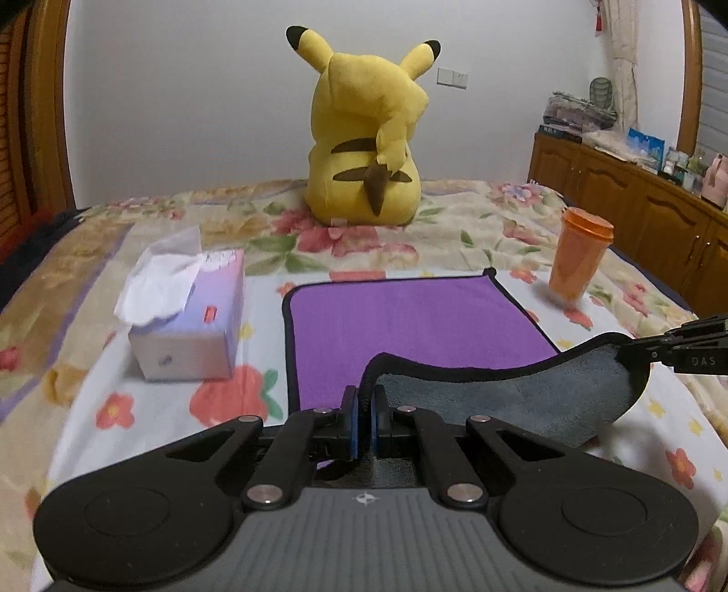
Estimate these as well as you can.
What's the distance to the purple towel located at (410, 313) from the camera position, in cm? 38.7
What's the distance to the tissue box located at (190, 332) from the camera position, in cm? 24.9
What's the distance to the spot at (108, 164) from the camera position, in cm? 120.4
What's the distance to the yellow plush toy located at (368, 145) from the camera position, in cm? 58.4
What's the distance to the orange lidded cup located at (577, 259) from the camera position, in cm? 40.0
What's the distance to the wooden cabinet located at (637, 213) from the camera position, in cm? 109.3
